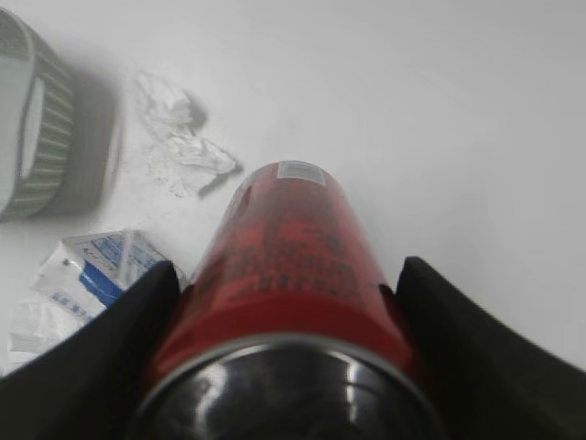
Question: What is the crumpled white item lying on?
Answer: A pale, plain surface

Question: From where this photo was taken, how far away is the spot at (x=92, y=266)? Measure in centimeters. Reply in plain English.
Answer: The photo places the spot at (x=92, y=266) at a depth of 27.9 cm.

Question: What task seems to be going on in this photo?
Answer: A gripper seems to be holding or picking up a red can.

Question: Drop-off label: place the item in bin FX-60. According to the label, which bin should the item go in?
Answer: The item should go in bin FX-60.

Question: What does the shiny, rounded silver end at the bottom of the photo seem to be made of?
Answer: Metal

